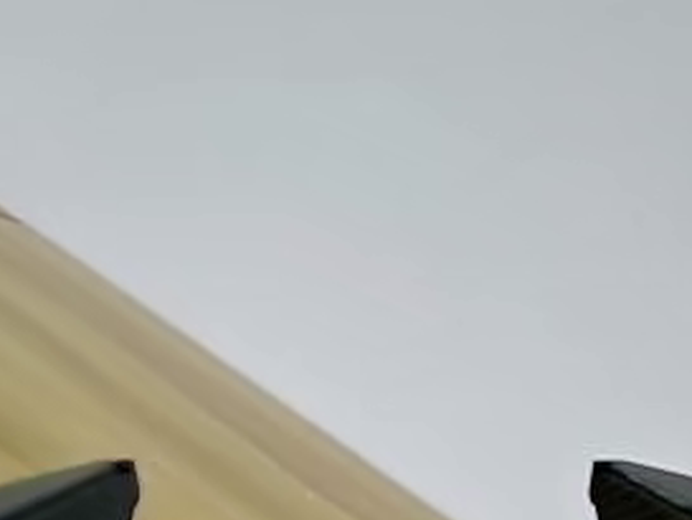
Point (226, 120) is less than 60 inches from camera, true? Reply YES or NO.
YES

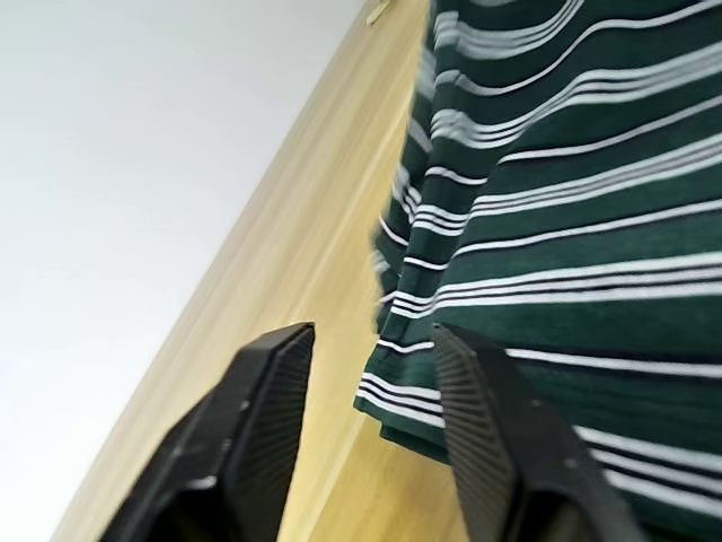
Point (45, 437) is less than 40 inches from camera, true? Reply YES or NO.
YES

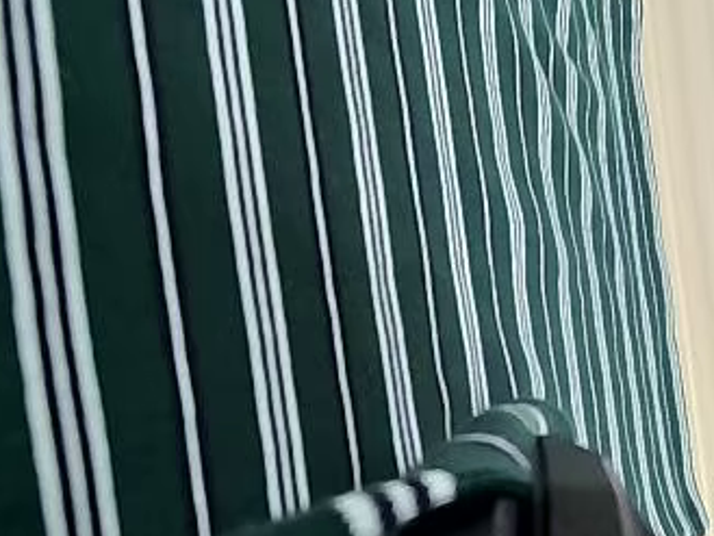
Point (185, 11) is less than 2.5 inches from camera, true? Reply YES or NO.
NO

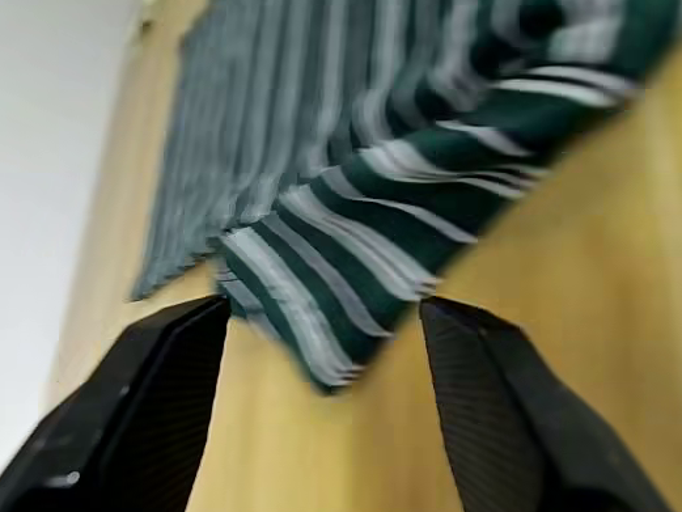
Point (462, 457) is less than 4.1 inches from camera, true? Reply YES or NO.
YES

